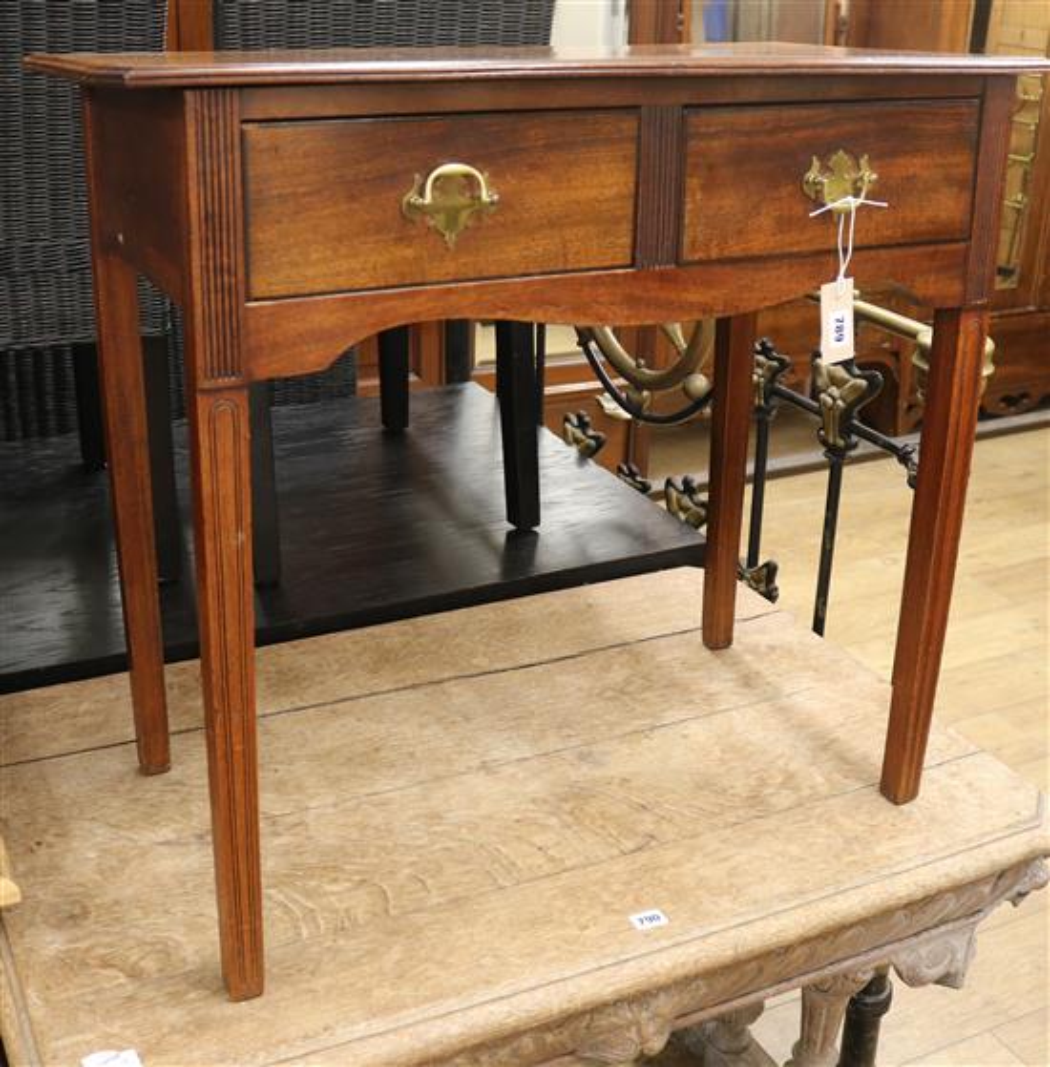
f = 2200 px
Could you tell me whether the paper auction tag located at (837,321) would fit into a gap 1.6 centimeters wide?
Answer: Nope.
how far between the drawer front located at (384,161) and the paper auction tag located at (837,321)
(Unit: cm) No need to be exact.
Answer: Roughly 49 centimeters.
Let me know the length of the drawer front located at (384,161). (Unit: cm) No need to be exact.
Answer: Roughly 31 centimeters.
